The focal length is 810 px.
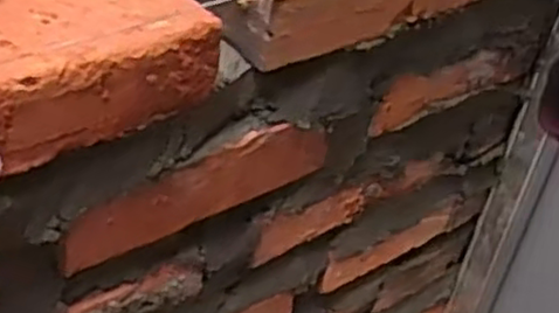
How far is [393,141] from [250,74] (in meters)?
0.16

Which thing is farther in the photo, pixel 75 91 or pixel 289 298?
pixel 289 298

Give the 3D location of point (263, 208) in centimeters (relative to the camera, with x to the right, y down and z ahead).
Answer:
(-1.0, 3.3, 52.0)

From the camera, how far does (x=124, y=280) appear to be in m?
0.47

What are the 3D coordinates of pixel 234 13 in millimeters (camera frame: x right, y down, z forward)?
(-24, -77, 436)

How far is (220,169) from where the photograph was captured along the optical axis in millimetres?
458

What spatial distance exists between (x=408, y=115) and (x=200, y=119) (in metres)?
0.18

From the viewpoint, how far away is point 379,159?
565 mm

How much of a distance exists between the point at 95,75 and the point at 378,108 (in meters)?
0.23

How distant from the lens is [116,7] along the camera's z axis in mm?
394

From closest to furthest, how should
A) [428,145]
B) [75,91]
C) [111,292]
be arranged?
[75,91]
[111,292]
[428,145]

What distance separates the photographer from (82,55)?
354mm

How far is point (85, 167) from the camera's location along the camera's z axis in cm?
39.0

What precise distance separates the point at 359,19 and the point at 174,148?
12.9cm

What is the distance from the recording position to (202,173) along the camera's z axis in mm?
448

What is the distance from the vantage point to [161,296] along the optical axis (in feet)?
1.63

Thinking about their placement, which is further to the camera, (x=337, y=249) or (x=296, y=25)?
(x=337, y=249)

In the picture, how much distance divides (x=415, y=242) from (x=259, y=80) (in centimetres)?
28.7

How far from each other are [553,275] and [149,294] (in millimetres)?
497

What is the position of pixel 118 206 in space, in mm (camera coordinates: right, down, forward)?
(-84, 26, 422)

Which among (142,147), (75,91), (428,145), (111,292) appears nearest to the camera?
(75,91)

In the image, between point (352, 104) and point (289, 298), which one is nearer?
point (352, 104)

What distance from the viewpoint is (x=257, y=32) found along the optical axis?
16.90 inches
